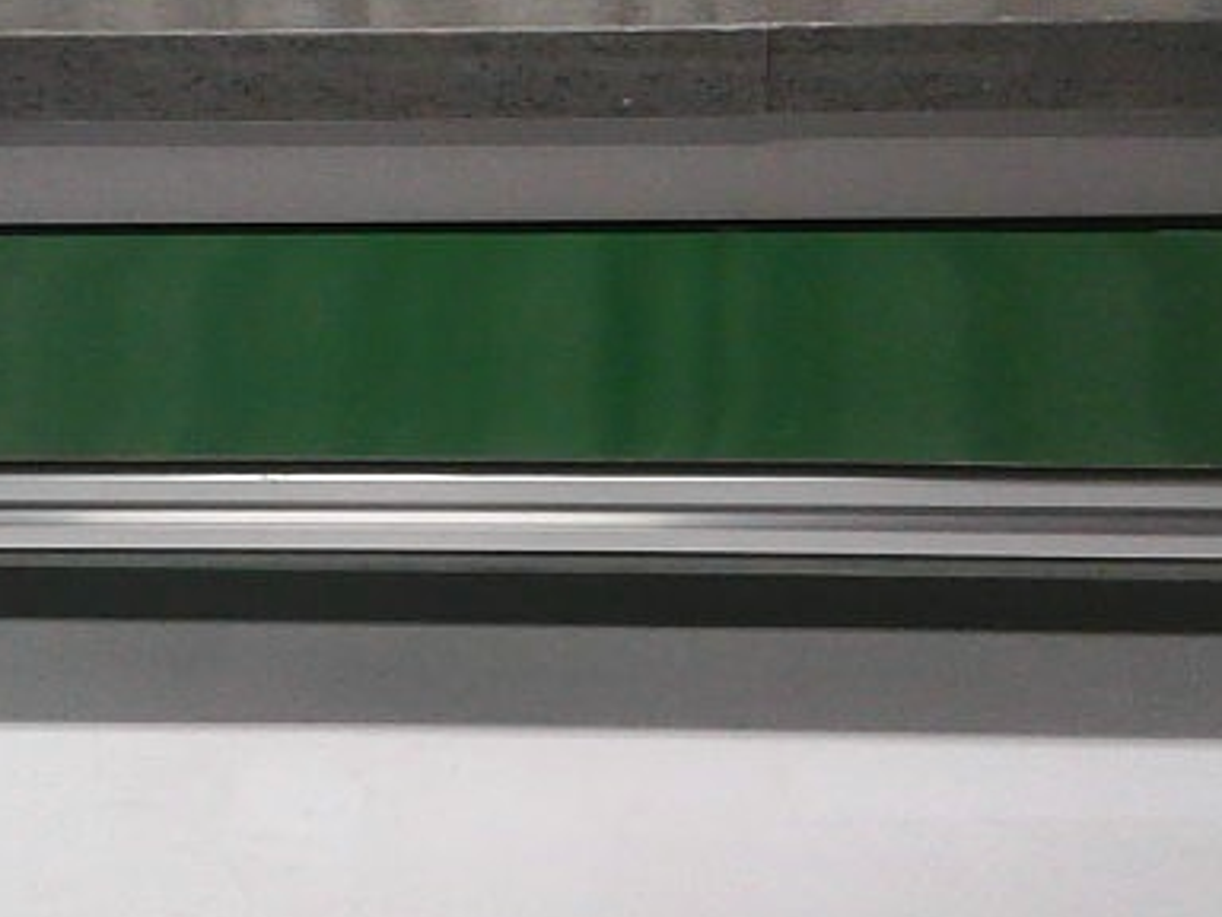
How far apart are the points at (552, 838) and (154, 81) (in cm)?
41.9
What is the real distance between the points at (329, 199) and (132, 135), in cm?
9.0
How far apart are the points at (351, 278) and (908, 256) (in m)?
0.165
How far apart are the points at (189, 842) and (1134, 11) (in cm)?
50.5
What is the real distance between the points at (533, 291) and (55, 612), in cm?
15.9
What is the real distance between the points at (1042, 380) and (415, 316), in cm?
16.6
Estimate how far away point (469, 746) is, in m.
0.372
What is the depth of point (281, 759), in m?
0.368
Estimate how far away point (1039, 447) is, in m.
0.356
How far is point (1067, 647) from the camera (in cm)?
40.2
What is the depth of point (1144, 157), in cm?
67.8
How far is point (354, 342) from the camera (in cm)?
42.0
